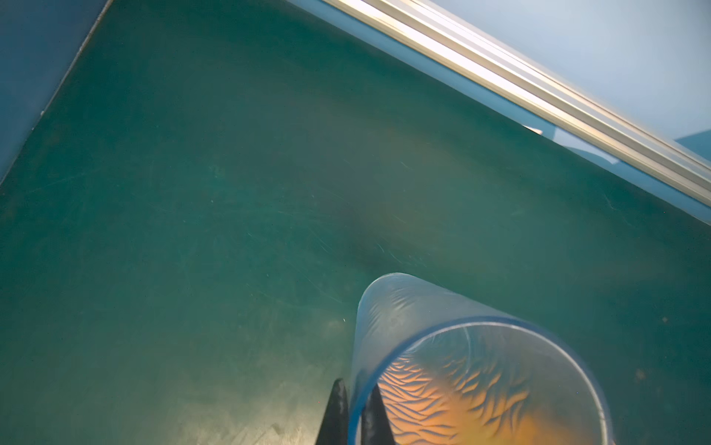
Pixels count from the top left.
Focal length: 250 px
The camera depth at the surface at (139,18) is 28.8 cm.
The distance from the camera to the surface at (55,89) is 25.9 cm.
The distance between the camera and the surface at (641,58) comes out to 28.5 cm.
